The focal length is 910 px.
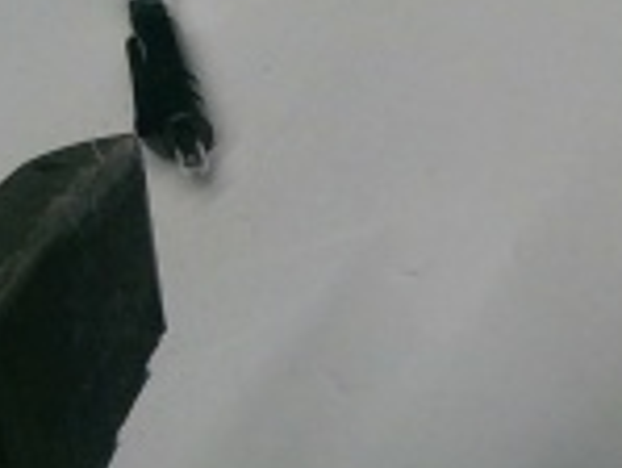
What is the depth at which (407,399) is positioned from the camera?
0.471ft

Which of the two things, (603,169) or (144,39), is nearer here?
(603,169)

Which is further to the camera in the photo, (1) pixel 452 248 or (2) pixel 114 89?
(2) pixel 114 89

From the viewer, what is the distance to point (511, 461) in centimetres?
13.0

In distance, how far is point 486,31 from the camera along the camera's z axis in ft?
0.62

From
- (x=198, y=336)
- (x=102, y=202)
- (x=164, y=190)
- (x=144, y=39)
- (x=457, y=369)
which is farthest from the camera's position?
(x=144, y=39)

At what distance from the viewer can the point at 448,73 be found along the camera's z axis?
0.19 m

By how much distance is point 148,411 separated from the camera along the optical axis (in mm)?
163

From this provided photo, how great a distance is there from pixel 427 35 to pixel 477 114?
0.03 m

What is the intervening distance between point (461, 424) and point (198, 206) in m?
0.08

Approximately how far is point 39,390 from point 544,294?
0.287ft

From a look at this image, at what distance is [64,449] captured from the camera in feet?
0.28

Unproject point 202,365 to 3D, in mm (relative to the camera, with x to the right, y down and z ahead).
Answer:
(-19, 23, 165)

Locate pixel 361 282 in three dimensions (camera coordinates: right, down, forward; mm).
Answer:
(9, 9, 162)

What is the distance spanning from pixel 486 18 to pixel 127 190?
0.11 metres

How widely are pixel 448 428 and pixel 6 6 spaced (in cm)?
20.2

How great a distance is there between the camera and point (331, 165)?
18.3 centimetres

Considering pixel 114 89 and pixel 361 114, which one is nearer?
pixel 361 114

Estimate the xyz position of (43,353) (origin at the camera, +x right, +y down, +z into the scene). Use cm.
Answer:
(-2.3, 1.1, 8.4)

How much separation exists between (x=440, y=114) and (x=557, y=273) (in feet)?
0.16

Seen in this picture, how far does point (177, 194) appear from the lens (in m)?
0.20

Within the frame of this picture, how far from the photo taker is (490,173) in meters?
0.17

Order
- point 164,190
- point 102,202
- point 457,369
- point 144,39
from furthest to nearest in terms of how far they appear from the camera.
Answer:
point 144,39 > point 164,190 > point 457,369 > point 102,202
